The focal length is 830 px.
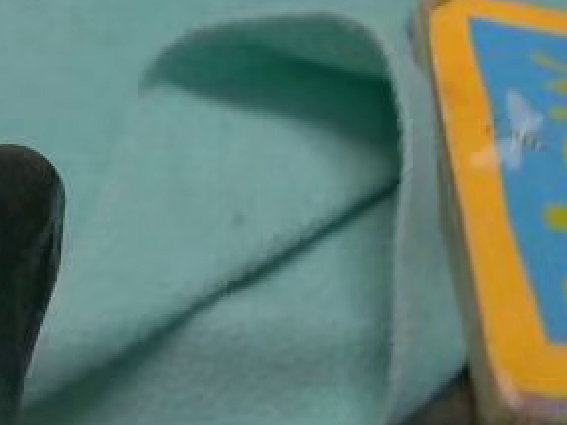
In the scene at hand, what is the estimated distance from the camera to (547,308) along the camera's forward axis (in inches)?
8.26

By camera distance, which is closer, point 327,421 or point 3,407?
point 3,407

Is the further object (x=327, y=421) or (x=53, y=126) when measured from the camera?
(x=53, y=126)

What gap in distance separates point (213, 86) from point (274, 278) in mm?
65

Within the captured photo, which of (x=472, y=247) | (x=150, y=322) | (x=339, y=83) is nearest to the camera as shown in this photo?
(x=150, y=322)

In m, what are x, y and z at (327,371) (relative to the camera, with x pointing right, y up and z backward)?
(0.010, -0.037, -0.196)

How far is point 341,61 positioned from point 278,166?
0.034 m

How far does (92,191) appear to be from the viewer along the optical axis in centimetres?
21.4

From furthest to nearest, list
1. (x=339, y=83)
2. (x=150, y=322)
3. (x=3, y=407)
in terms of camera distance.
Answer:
(x=339, y=83) > (x=150, y=322) > (x=3, y=407)

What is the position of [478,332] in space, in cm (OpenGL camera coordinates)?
(4.7, -2.9, -20.0)

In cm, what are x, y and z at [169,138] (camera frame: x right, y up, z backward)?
(-3.1, 2.0, -22.3)

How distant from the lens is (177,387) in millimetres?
195

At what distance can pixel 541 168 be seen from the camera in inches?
9.62

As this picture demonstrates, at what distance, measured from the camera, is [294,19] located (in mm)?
216

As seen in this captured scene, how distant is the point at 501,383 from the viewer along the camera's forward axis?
19.2cm

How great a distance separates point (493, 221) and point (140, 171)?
9.6 cm

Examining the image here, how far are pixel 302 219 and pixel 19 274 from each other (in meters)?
0.131

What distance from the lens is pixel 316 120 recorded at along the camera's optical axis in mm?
242

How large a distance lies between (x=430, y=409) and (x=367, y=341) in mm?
22

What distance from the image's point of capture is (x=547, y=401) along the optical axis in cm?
19.2

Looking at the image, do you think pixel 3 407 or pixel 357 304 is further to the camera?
pixel 357 304

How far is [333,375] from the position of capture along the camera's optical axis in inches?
7.71

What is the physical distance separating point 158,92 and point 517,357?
119 mm
